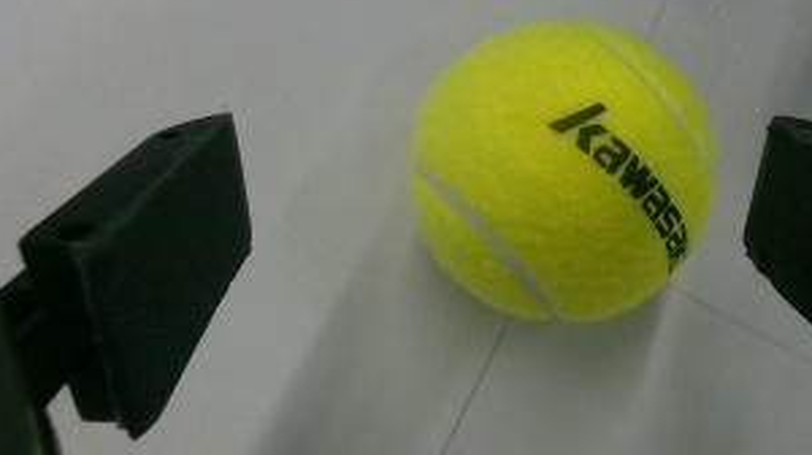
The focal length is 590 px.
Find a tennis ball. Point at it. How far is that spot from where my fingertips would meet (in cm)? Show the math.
Where the fingertips would meet: pixel (485, 169), depth ≈ 10.8 cm
Tennis ball: pixel (564, 169), depth ≈ 10.4 cm
Ahead = object depth - fingertip depth = 10.4 - 10.8 = -0.4 cm
Right of the fingertips ≈ 1.4 cm
Down from the fingertips ≈ 0.0 cm
Straight-line distance = sqrt(ahead^2 + right^2 + down^2) = sqrt((-0.4)^2 + 1.4^2 + 0.0^2) = 1.5 cm
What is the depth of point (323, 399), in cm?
14.0
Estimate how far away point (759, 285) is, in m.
0.167
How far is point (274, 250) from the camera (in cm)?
15.4
